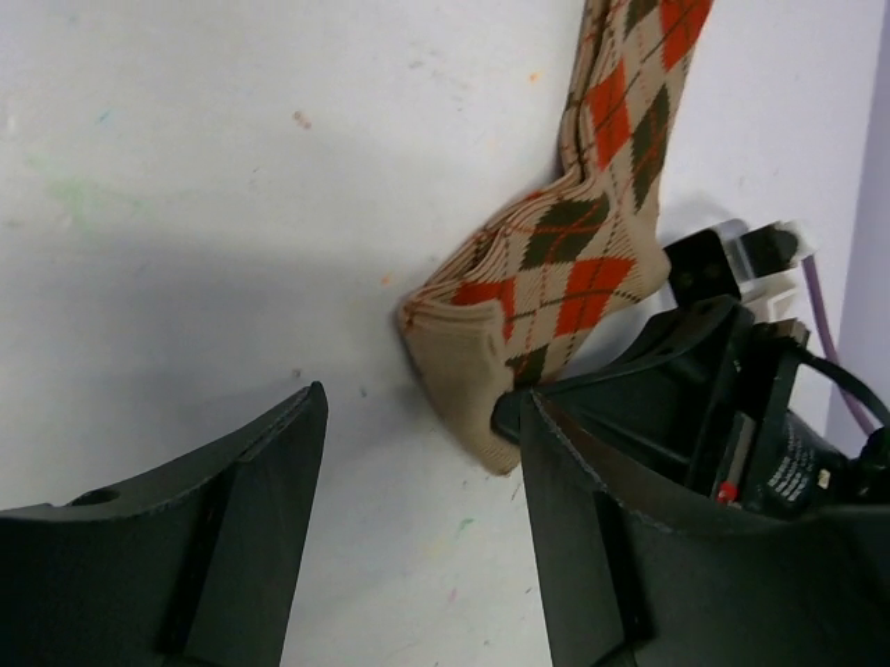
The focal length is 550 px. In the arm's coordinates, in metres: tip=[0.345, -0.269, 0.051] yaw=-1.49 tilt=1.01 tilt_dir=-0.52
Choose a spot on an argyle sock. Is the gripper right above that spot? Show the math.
Argyle sock: at (570, 256)
Where the gripper would land: (343, 380)
Error right in the picture ~ 0.102 m
Error up in the picture ~ 0.043 m
Picture right, in the arm's axes = (cos(yaw), sin(yaw)) = (cos(-1.49), sin(-1.49)) = (0.081, -0.997)
Picture up, in the arm's axes = (-sin(yaw), cos(yaw)) = (0.997, 0.081)
Move = error right * picture right + error up * picture up = 0.102 * (0.081, -0.997) + 0.043 * (0.997, 0.081) = (0.051, -0.098) m
New position = tip + move = (0.345, -0.269) + (0.051, -0.098) = (0.396, -0.367) m
Length of the move = sqrt(0.051**2 + (-0.098)**2) = 0.110 m
Lined up (within 0.02 m)? 0.110 >= 0.02, so no
